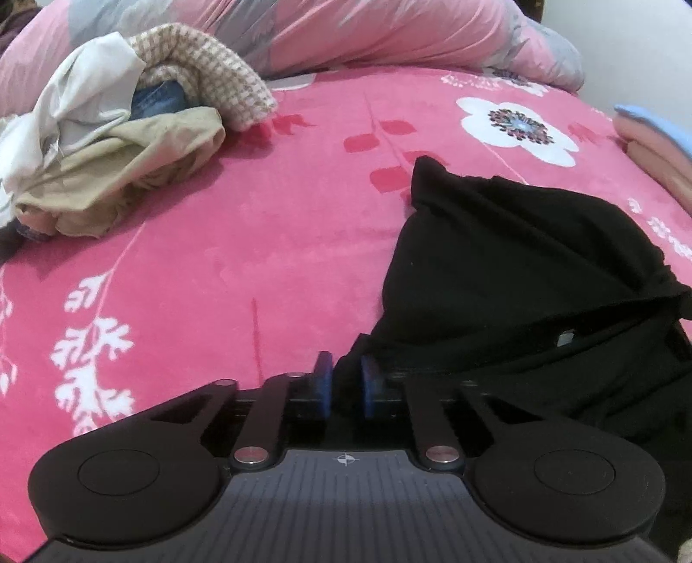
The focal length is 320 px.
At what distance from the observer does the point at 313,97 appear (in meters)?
0.451

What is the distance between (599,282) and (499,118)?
1.276 ft

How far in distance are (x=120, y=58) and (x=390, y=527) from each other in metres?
0.352

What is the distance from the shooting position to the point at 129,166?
0.707 ft

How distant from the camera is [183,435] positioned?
64 mm

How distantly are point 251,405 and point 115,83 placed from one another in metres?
0.303

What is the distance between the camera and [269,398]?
0.294 ft

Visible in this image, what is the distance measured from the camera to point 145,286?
0.201 m

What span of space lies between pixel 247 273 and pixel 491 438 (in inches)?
7.22

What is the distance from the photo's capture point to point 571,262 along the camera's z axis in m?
0.183

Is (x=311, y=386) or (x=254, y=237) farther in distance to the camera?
(x=254, y=237)

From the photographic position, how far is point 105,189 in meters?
0.213

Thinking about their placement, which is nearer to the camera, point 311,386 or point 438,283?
point 311,386

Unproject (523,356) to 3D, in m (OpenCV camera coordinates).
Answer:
(0.093, 0.037, 0.152)

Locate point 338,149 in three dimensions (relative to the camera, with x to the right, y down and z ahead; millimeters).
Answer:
(-9, -152, 339)

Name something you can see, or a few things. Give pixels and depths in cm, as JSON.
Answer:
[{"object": "pink floral blanket", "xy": [260, 243], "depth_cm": 23.2}, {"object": "black garment", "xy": [519, 269], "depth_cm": 18.8}]

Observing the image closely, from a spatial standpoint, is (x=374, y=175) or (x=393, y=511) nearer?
(x=393, y=511)

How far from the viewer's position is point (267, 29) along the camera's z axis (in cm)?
39.9
